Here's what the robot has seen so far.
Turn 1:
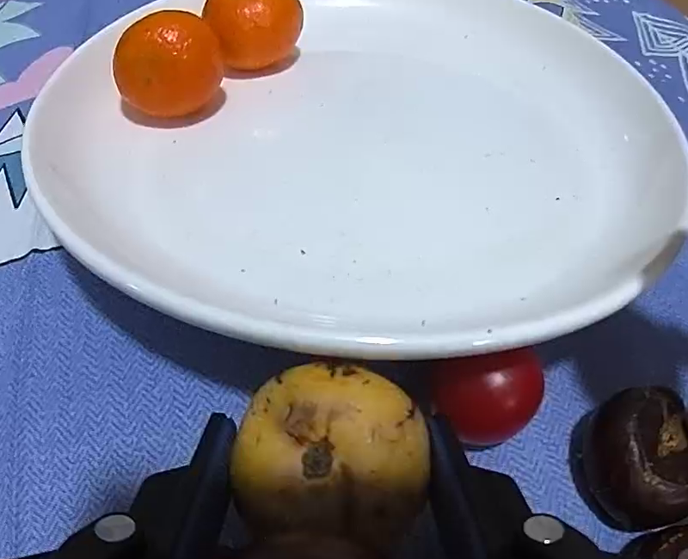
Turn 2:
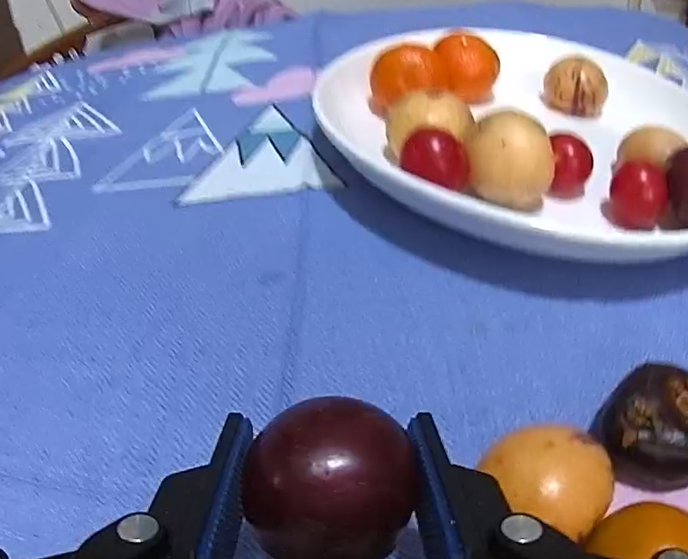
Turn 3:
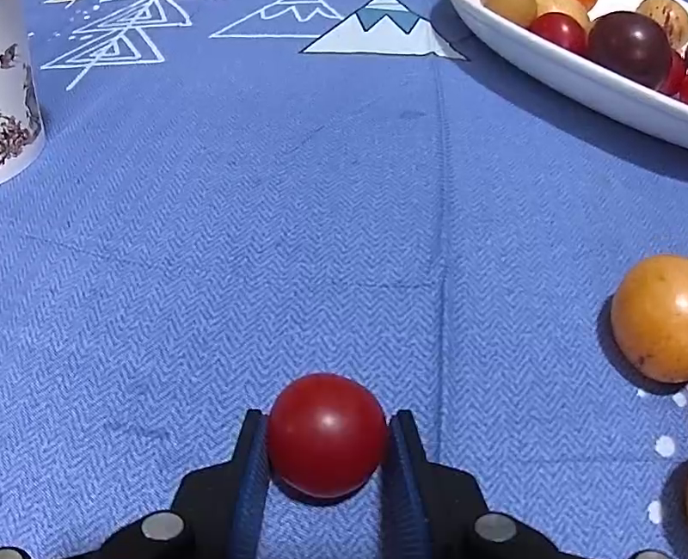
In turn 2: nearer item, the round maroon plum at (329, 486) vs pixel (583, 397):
the round maroon plum at (329, 486)
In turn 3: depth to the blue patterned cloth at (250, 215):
18 cm
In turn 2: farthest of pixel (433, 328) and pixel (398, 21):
pixel (398, 21)
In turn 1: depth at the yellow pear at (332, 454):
10 cm
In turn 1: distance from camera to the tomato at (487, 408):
12 cm
